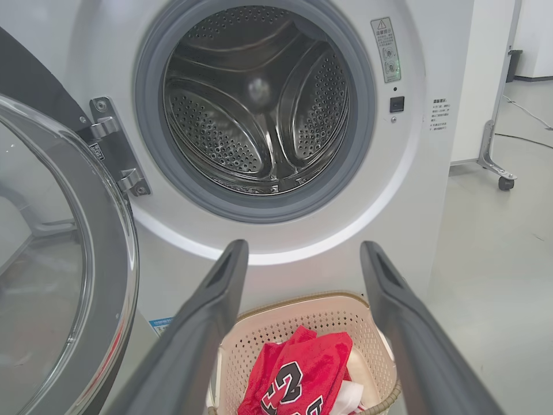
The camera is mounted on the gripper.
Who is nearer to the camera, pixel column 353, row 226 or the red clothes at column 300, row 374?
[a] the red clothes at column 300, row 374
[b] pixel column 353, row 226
a
